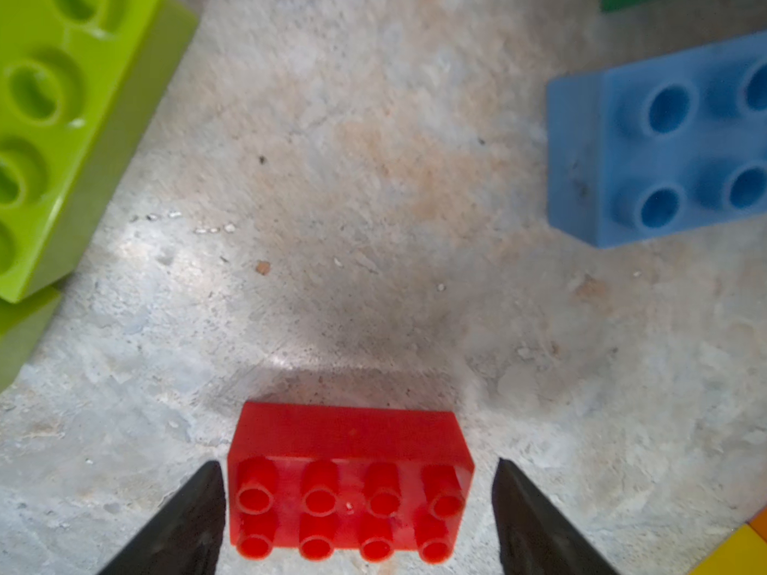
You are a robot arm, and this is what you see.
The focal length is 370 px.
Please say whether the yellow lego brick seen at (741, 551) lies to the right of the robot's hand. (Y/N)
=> Y.
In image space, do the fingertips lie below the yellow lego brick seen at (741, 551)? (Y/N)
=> N.
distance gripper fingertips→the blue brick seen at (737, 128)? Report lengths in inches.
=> approx 4.2 in
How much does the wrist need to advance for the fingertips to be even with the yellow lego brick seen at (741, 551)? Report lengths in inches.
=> 0.6 in more.
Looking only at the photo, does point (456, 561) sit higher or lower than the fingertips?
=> Point (456, 561) is lower in the photo.
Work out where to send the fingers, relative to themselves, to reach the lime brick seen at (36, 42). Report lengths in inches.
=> 2.1 in left, 3.6 in up and 0.3 in forward, relative to the hand.
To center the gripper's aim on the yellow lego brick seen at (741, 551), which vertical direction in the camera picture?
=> It has to go down to point at the yellow lego brick seen at (741, 551).
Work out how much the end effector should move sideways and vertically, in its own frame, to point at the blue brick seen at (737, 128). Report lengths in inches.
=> In gripper coordinates, pointing the fingers straight at the blue brick seen at (737, 128) calls for a shift of 2.8 in right and 3.1 in up.
